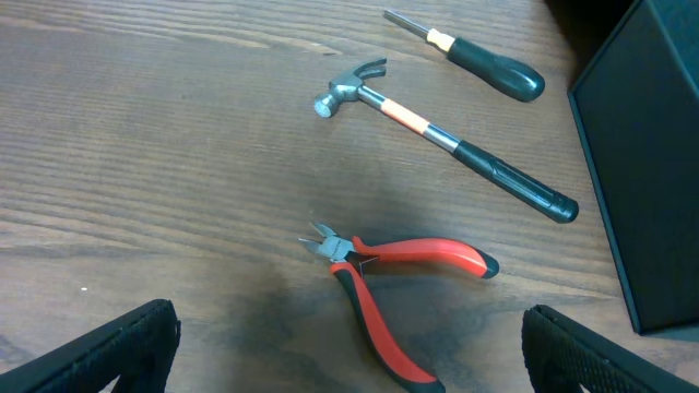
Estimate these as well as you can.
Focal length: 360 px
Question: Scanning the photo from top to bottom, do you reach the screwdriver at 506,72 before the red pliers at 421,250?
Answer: Yes.

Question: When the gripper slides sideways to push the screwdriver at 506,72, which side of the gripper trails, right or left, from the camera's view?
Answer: Left.

